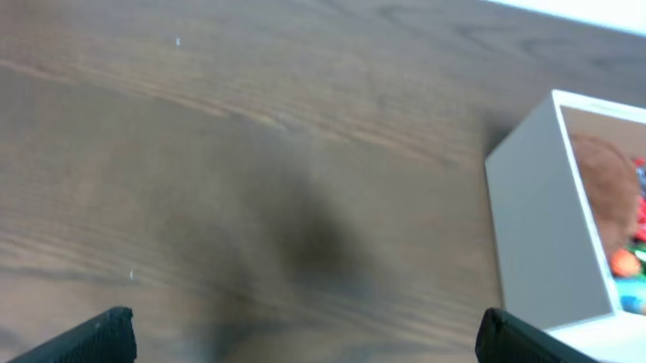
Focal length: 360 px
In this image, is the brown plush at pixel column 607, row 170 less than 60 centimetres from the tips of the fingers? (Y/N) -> Y
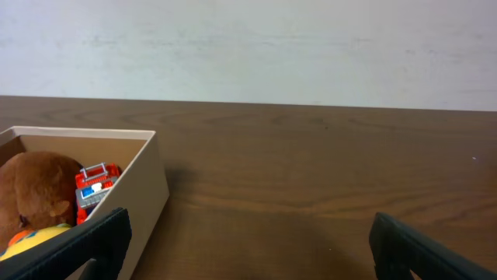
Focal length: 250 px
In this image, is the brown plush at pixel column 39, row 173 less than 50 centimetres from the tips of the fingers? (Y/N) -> Y
